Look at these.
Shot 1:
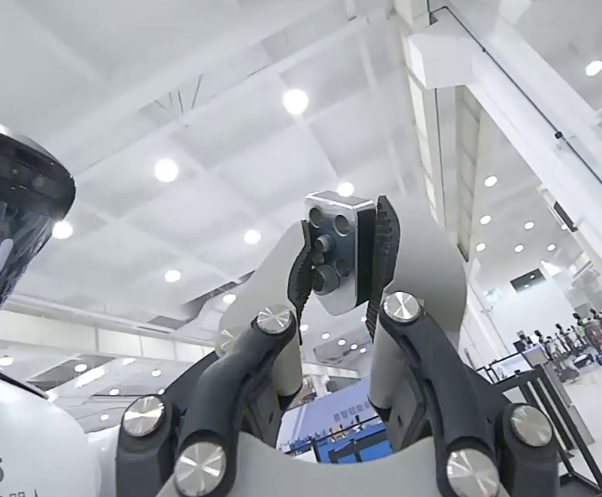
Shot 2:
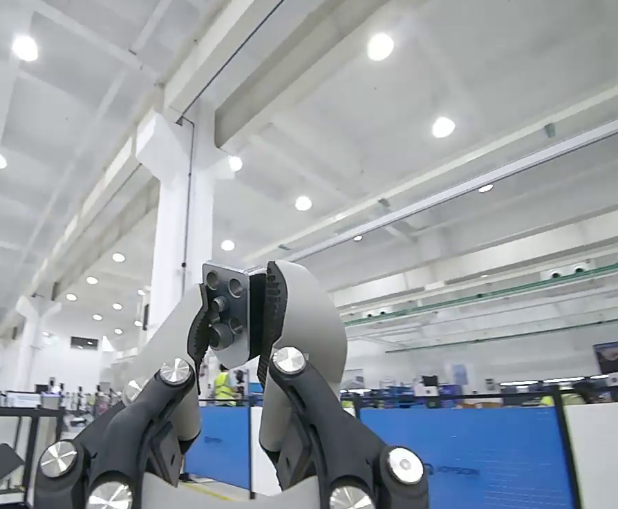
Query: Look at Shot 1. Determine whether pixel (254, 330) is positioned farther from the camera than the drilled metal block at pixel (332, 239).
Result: Nope.
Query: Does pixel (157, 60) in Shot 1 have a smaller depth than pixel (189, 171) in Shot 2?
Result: Yep.
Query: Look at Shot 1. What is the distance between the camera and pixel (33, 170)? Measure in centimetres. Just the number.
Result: 41
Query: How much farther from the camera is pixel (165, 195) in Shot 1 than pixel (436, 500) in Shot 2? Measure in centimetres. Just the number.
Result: 161
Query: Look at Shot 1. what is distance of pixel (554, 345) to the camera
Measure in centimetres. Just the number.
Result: 467
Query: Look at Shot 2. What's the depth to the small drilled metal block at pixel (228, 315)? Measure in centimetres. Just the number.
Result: 12
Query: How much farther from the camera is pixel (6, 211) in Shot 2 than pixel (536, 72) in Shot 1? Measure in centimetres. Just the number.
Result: 72
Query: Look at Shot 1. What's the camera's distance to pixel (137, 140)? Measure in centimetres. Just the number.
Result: 359
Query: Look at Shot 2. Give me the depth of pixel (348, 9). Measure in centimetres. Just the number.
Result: 301
